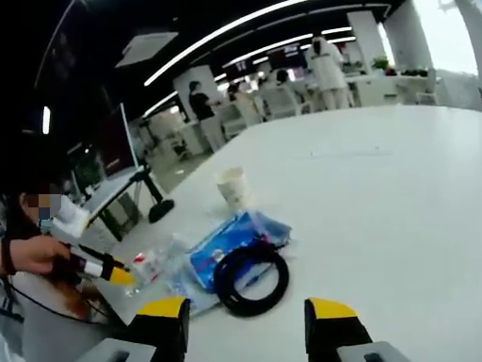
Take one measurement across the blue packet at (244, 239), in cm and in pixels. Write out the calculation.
Actual size ≈ 15.5 cm
Edges: (193, 274), (273, 220)
Size in the image = √((273 − 193)² + (274 − 220)²) = 97 px
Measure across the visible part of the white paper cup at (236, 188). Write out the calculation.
Actual size ≈ 5.4 cm
Edges: (221, 193), (247, 185)
Size in the image = √((247 − 221)² + (193 − 185)²) = 27 px
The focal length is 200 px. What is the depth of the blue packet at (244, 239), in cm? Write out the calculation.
Depth = focal length × actual size ÷ size in the image = 200 × 15.5 ÷ 97 = 32.0 cm
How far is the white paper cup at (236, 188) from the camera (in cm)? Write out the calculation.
Depth = focal length × actual size ÷ size in the image = 200 × 5.4 ÷ 27 = 40.0 cm
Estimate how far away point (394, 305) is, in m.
0.16
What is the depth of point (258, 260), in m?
0.29
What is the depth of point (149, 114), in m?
4.37
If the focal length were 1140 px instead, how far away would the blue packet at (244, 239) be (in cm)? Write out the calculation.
Depth = focal length × actual size ÷ size in the image = 1140 × 15.5 ÷ 97 = 182.2 cm
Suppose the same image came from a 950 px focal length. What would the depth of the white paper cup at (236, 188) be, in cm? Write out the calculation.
Depth = focal length × actual size ÷ size in the image = 950 × 5.4 ÷ 27 = 190.0 cm
